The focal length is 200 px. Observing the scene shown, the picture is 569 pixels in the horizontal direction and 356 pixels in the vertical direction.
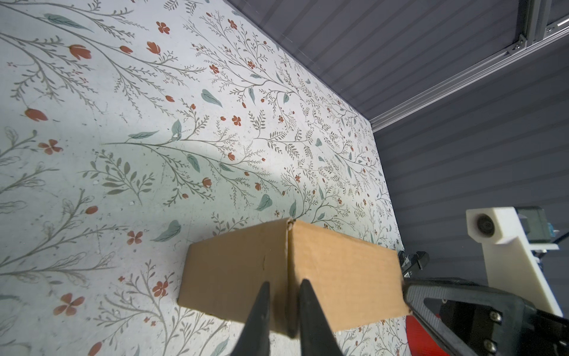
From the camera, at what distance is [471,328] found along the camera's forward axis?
0.164 m

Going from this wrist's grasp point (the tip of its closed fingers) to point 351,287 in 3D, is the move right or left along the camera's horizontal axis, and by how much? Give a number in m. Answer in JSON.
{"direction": "right", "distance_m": 0.040}

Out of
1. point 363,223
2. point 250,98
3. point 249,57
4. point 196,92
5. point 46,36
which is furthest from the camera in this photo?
point 363,223

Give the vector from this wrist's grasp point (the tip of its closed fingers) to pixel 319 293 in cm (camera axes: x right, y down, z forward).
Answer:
(1.7, 0.3, 0.3)

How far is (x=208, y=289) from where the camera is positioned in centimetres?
14.7

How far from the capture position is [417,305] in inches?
6.48

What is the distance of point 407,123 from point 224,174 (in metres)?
0.769

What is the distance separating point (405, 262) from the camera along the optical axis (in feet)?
1.909

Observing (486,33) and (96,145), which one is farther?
(486,33)

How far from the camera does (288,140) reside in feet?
1.236

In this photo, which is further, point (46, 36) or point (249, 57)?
point (249, 57)

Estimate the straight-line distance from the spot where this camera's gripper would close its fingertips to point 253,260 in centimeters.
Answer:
2.6

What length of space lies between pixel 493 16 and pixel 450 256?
2.006 ft

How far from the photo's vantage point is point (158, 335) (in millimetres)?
171

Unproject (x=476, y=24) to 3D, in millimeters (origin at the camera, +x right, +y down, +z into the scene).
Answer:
(486, -365, 504)

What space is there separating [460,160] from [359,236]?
1.496 feet

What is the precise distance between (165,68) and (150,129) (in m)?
0.086

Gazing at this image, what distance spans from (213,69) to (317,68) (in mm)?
379

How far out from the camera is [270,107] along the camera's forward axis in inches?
14.55

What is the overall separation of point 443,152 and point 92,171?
85.8cm

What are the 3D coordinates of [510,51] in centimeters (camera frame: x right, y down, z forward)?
(64.8, -34.0, 57.0)

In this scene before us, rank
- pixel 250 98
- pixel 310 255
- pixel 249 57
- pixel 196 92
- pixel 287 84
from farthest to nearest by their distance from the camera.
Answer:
pixel 287 84
pixel 249 57
pixel 250 98
pixel 196 92
pixel 310 255

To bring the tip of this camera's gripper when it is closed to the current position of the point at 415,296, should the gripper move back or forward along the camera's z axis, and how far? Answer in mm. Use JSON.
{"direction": "forward", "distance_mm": 70}

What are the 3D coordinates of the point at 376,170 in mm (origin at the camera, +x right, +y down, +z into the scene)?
(315, -25, 678)

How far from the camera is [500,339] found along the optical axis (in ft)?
0.487

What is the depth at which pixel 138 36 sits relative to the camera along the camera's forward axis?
236 mm
